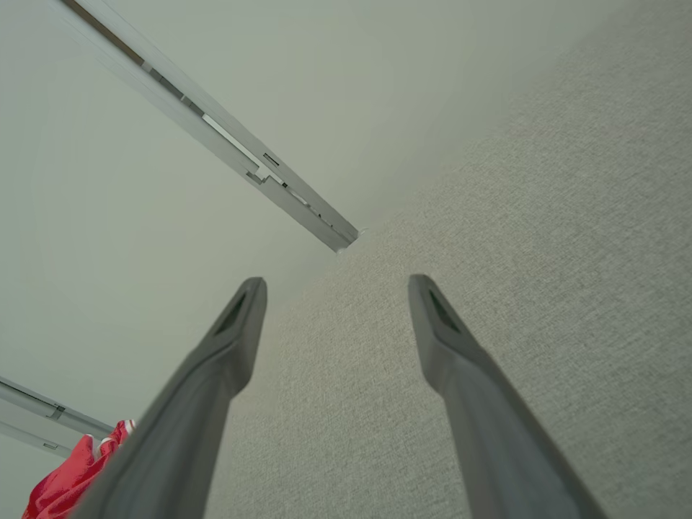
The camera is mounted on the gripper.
Quick one: depth of the garment at column 72, row 479 (millimetres)? Digits only.

449

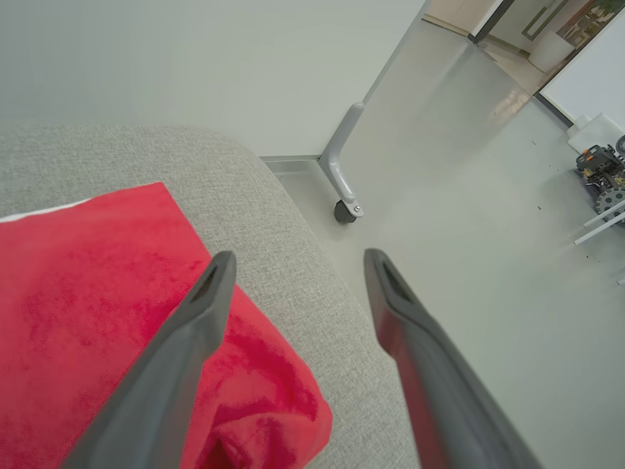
Quick one: depth of the caster at column 345, row 213 (millimetres)? Digits only.

882

